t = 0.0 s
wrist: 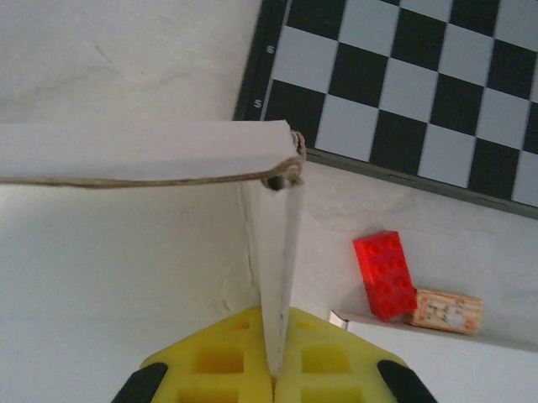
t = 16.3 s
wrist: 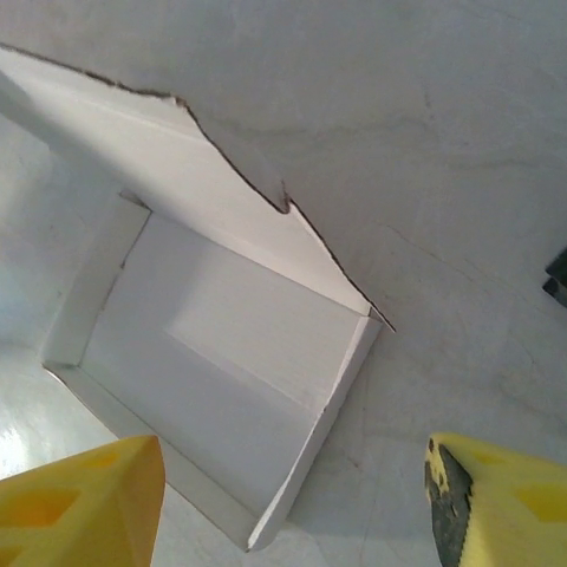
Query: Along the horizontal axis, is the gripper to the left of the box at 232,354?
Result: No.
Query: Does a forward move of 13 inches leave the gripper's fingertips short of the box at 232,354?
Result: No.
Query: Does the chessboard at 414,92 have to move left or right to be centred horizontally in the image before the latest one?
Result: left
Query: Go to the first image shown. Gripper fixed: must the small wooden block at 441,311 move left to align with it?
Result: Yes.
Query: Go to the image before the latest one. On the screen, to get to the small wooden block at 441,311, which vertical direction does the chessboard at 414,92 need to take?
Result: down
